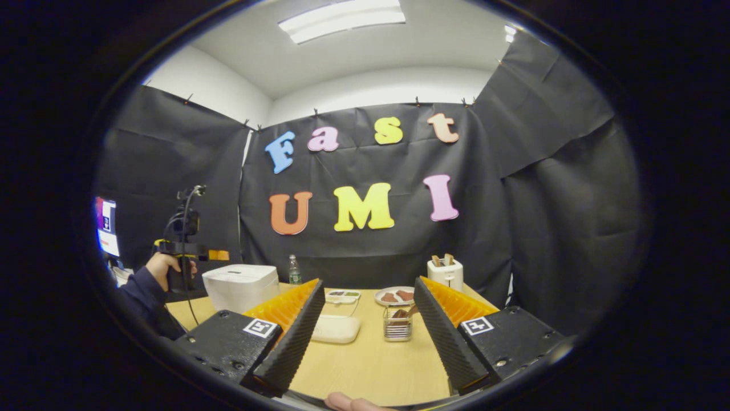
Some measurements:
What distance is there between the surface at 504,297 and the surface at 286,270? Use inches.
About 56.4 inches.

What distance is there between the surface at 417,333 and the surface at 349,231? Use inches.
About 30.5 inches.

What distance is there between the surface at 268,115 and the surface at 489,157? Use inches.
About 108.2 inches.

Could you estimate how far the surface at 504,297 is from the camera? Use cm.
About 79.4 centimetres.

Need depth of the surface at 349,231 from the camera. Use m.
About 1.076 metres.

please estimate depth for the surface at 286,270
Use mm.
About 1022 millimetres.

